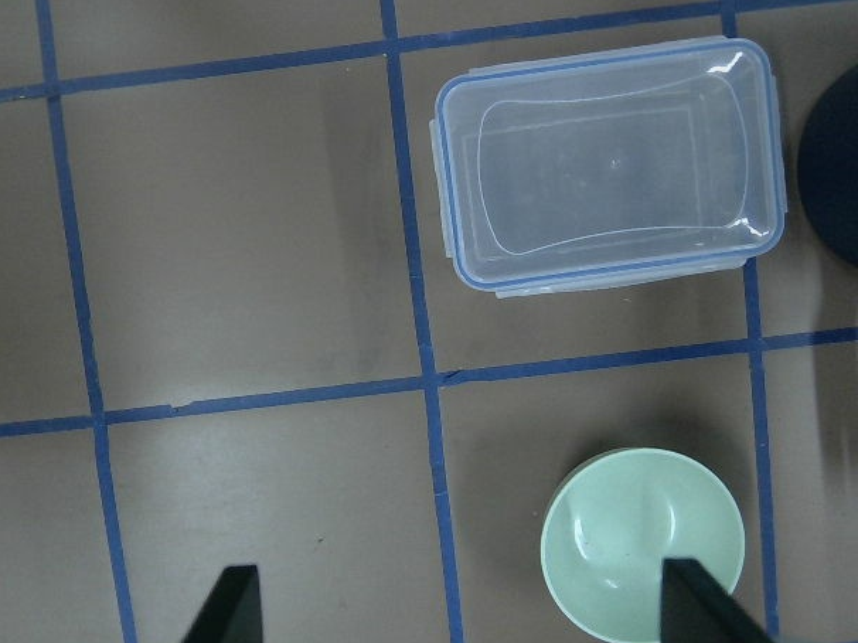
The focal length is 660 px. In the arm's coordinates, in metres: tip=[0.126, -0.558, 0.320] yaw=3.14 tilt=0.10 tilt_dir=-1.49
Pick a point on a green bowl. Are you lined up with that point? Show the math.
Green bowl: pixel (636, 507)
Going straight down, the gripper lands at: (430, 411)
Gap right in the image ~ 0.149 m
Gap up in the image ~ -0.074 m
Image right, in the arm's axes = (cos(yaw), sin(yaw)) = (cos(3.14), sin(3.14)) = (-1.000, 0.002)
Image up, in the arm's axes = (-sin(yaw), cos(yaw)) = (-0.002, -1.000)
Move = gap right * image right + gap up * image up = 0.149 * (-1.000, 0.002) + (-0.074) * (-0.002, -1.000) = (-0.149, 0.074) m
Goal = tip + move = (0.126, -0.558) + (-0.149, 0.074) = (-0.023, -0.484) m
Distance to move = sqrt((-0.149)**2 + 0.074**2) = 0.166 m
Lined up (within 0.02 m)? 0.166 >= 0.02, so no
